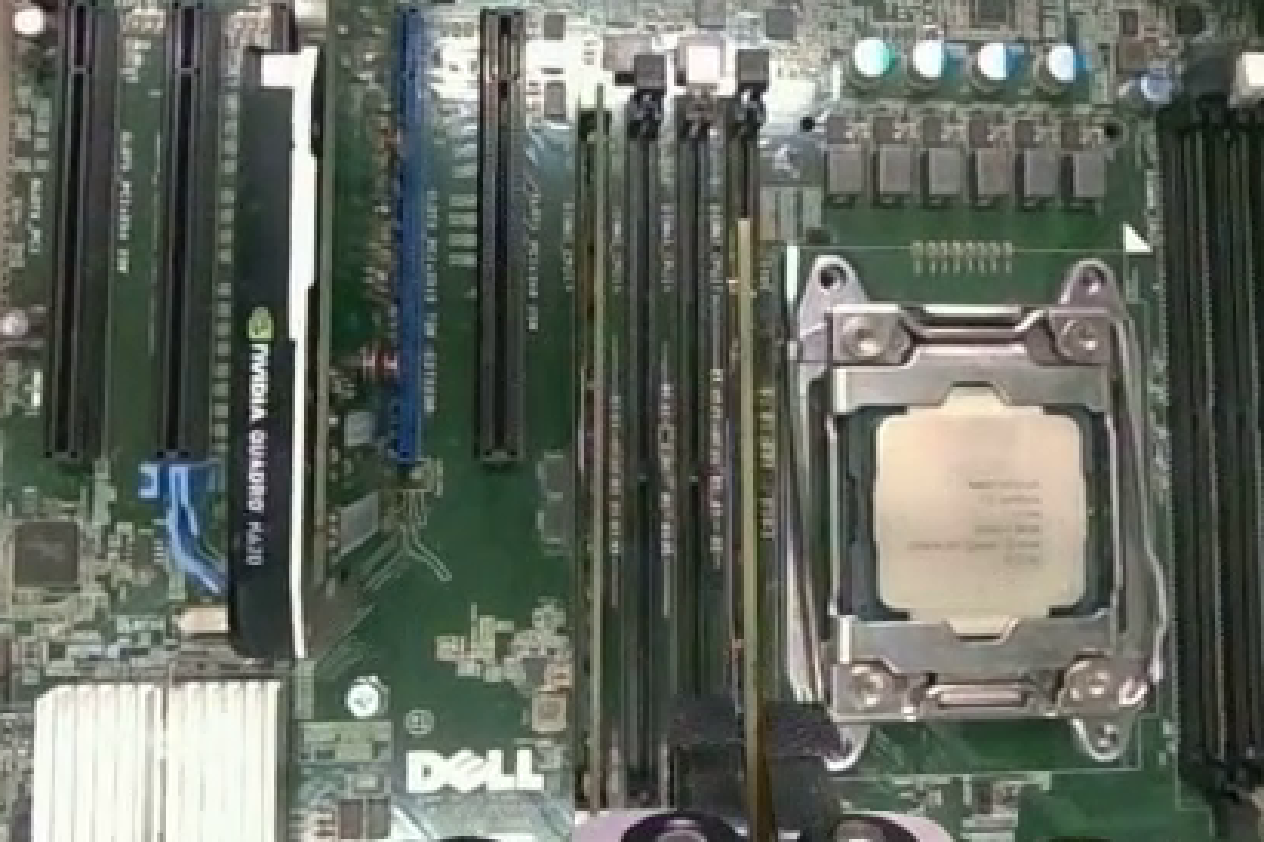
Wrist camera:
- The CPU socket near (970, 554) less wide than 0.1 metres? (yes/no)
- yes
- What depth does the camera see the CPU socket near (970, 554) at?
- The depth is 0.242 metres.
